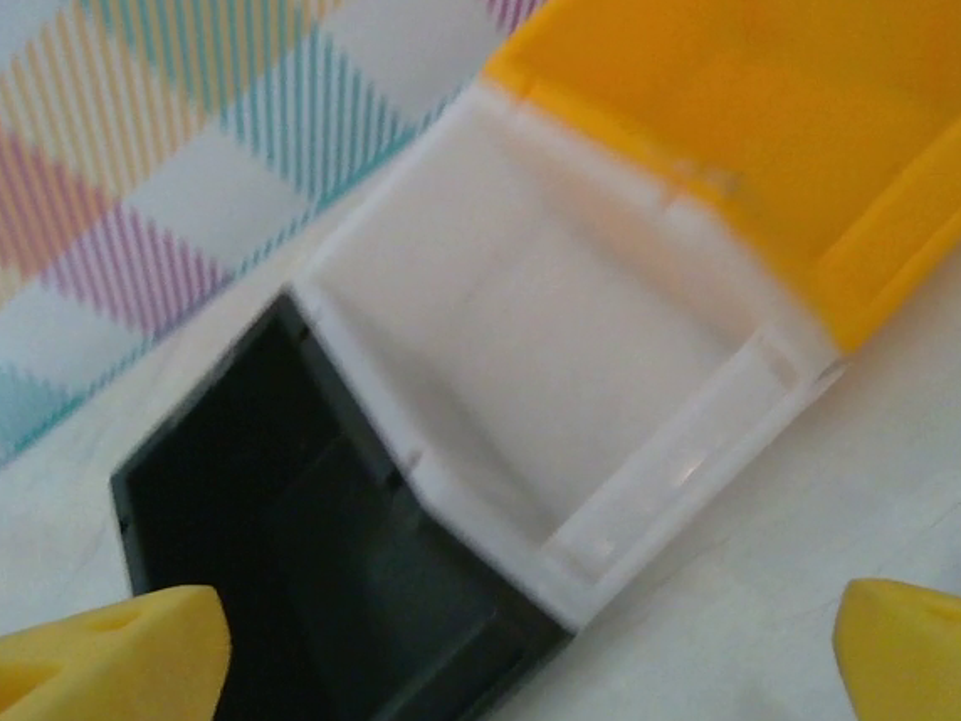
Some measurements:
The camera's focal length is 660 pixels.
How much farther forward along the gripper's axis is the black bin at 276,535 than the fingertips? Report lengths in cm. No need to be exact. Approx. 19 cm.
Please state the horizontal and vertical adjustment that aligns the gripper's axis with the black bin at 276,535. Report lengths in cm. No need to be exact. Left by 12 cm, down by 15 cm.
